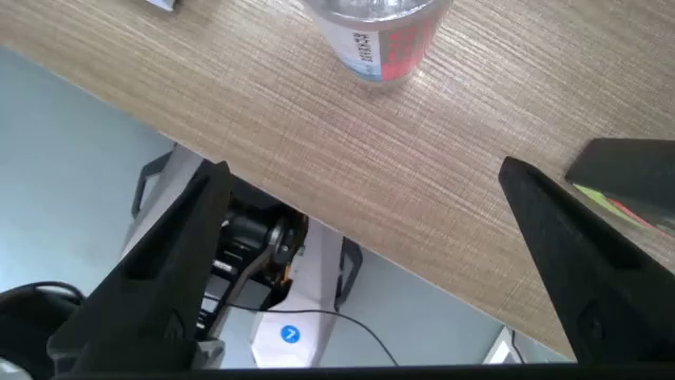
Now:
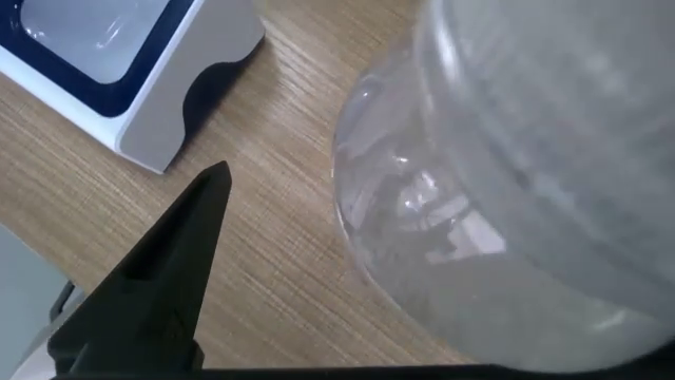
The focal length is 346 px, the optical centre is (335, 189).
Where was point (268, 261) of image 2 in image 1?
[272, 69]
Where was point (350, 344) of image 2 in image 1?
[349, 125]
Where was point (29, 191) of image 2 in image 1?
[77, 50]
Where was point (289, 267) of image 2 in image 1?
[290, 71]
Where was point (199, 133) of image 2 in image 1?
out of view
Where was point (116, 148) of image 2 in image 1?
out of view
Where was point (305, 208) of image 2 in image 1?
[294, 18]
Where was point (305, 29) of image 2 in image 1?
out of view
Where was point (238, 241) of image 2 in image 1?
[246, 57]
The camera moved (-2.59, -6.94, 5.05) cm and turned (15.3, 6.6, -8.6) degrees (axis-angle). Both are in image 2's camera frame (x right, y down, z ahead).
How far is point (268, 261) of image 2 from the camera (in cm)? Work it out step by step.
Match in image 1: (272, 69)
Lens distortion: small
Without the rotation = (272, 69) rotated by (-15.3, -6.6, 8.6) degrees = (246, 153)
Parallax in y = 153 − 261 = -108 px
Pixels from centre = 153 − 189 = -36 px
Depth = (focal length × move down − pixels from centre × move ahead) / parallax = (346 × (-6.94) − (-36) × 5.05) / (-108) = (-2401.24 − (-181.8)) / (-108) = -2219.44 / (-108) = 20.6 cm
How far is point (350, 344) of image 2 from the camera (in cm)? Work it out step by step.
Match in image 1: (349, 125)
Lens distortion: small
Without the rotation = (349, 125) rotated by (-15.3, -6.6, 8.6) degrees = (311, 218)
Parallax in y = 218 − 344 = -126 px
Pixels from centre = 218 − 189 = 29 px
Depth = (focal length × move down − pixels from centre × move ahead) / parallax = (346 × (-6.94) − 29 × 5.05) / (-126) = (-2401.24 − 146.45) / (-126) = -2547.69 / (-126) = 20.2 cm
